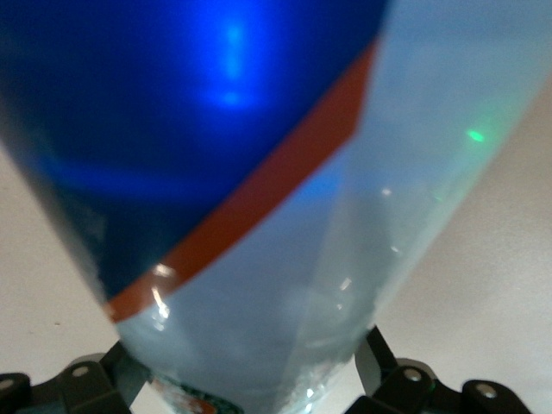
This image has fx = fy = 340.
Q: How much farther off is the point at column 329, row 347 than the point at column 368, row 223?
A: Something like 0.067 m.
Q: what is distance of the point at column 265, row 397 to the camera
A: Close to 0.187 m.
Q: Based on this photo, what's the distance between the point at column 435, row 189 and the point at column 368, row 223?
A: Looks like 0.032 m.
